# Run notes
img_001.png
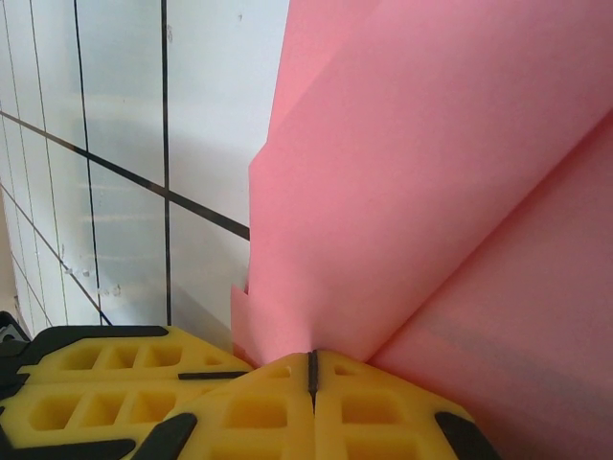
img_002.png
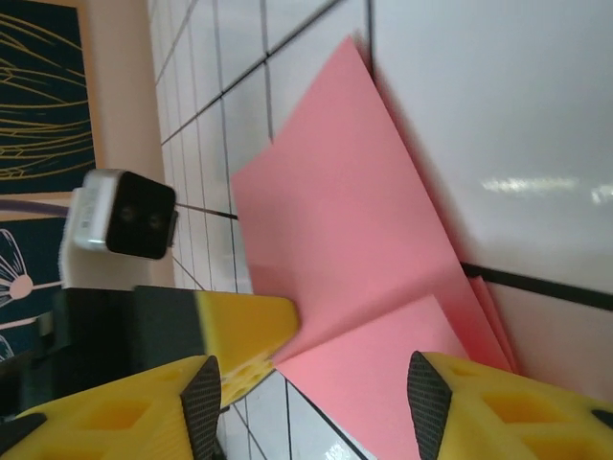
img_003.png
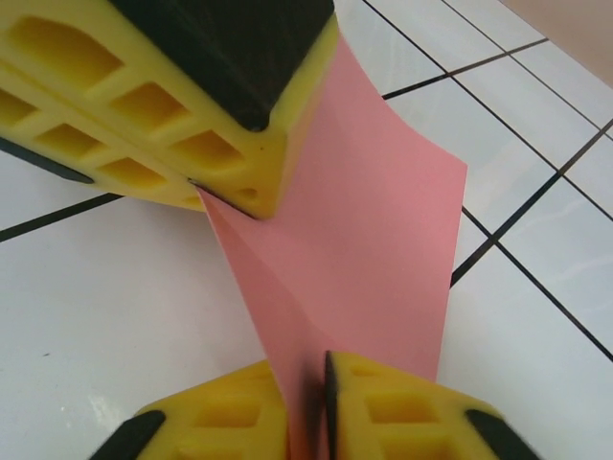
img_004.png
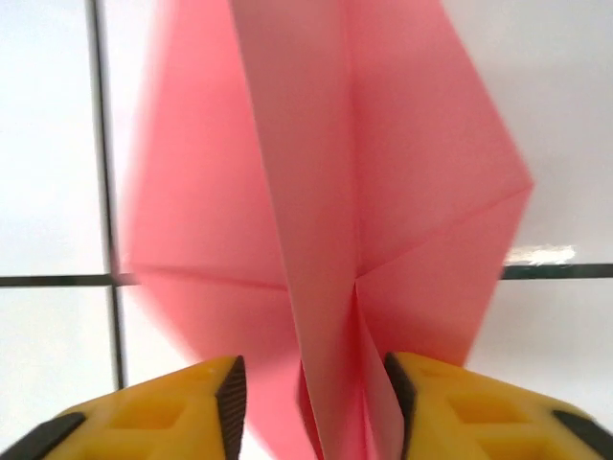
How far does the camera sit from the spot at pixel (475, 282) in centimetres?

10.5 cm

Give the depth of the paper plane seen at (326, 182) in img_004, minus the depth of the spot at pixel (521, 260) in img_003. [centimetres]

-8.7 cm

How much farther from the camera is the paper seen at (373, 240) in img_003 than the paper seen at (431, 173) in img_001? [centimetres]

7.4 cm

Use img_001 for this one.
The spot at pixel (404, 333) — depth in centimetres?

7.7 cm

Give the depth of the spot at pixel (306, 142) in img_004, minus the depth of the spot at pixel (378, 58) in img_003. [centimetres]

-15.5 cm

